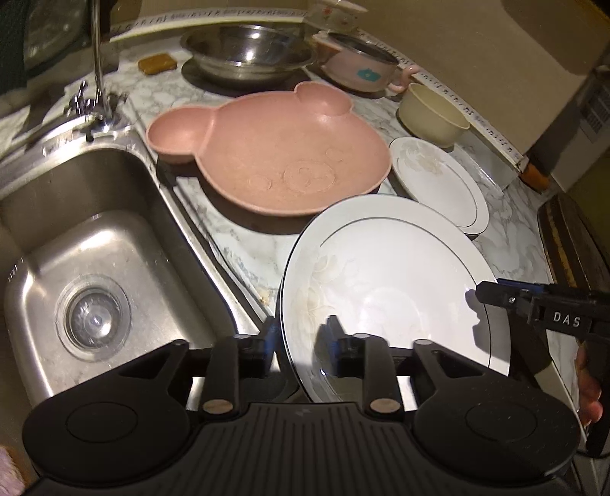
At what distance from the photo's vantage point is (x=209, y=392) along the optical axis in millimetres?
65

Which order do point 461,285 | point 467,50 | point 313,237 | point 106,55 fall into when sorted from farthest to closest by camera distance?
point 467,50 → point 106,55 → point 461,285 → point 313,237

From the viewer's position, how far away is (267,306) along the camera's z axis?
0.19m

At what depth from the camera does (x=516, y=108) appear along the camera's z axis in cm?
31.4

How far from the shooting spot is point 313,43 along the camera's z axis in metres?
0.35

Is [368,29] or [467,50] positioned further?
[368,29]

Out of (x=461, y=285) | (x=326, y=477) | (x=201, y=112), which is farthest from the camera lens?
(x=201, y=112)

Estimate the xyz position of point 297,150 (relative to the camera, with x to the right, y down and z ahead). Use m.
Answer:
(-0.006, -0.106, 0.278)

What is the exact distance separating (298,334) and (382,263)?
0.09m

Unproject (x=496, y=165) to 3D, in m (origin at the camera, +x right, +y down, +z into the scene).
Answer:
(0.319, -0.147, 0.379)

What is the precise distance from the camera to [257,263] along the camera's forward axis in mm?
208

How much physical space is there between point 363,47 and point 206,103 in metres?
0.31

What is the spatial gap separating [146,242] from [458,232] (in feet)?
1.17

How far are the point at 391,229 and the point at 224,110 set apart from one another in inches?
7.53

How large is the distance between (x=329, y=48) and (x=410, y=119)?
0.525 feet

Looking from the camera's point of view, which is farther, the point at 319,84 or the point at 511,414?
the point at 319,84

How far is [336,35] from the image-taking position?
37.0cm

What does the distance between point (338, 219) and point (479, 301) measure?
0.451ft

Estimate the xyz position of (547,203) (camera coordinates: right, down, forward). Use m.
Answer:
(0.489, -0.103, 0.412)

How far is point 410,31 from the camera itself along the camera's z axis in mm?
374

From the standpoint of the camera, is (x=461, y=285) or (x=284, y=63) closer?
(x=461, y=285)

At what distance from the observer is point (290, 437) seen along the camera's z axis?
5.1 cm

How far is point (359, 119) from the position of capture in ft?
0.97
